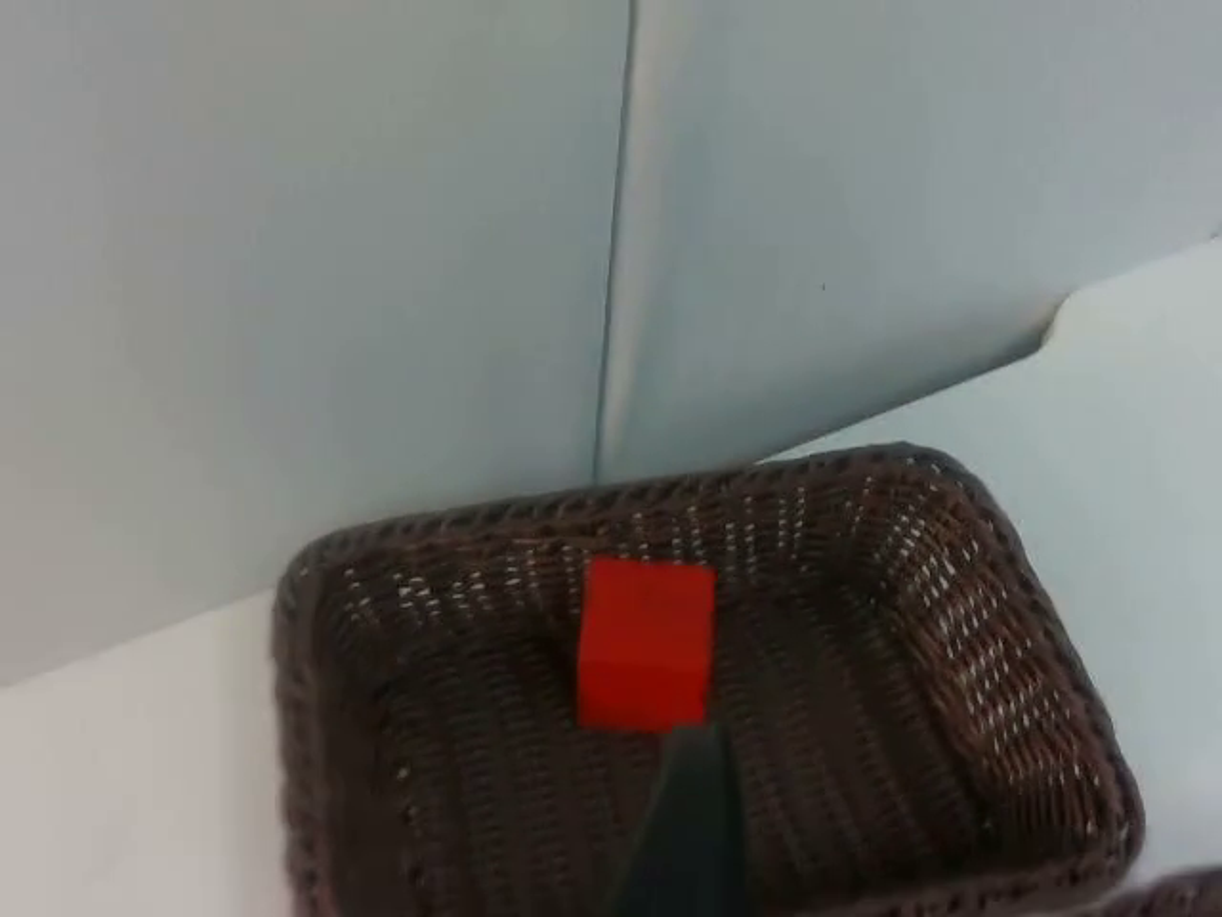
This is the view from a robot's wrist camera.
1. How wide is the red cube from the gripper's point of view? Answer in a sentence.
That'd be about 49 mm.
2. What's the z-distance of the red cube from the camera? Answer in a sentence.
It's roughly 445 mm from the lens.
